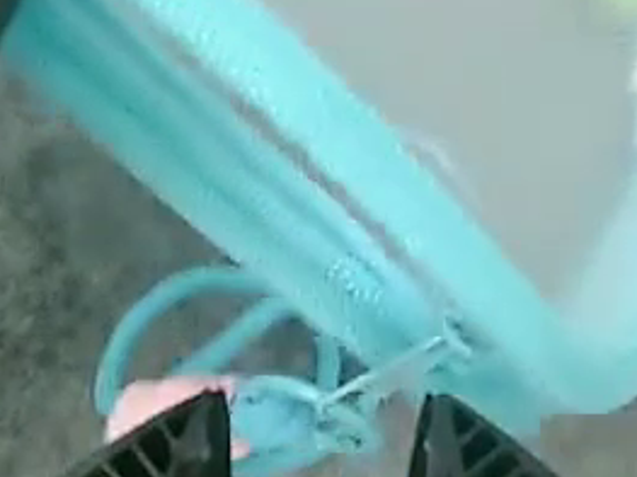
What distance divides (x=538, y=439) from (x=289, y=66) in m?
0.158

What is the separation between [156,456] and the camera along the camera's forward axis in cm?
12.1

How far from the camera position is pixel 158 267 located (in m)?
0.256

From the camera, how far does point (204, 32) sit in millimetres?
133

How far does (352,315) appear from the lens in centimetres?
16.2

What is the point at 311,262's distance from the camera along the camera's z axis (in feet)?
0.523

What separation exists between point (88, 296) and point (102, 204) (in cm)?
2.2

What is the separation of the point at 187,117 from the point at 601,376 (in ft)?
0.233

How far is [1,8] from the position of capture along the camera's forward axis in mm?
133

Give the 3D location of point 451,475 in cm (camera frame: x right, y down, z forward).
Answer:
(1.4, 2.5, 11.6)

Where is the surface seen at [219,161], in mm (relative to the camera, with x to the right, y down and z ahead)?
(-14, -11, 156)

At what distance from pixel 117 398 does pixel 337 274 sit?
0.371 feet

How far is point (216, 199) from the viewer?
15.9 centimetres

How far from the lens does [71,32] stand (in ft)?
0.493

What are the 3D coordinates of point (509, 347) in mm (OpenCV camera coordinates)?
(27, 15, 151)

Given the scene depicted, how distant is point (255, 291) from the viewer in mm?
258
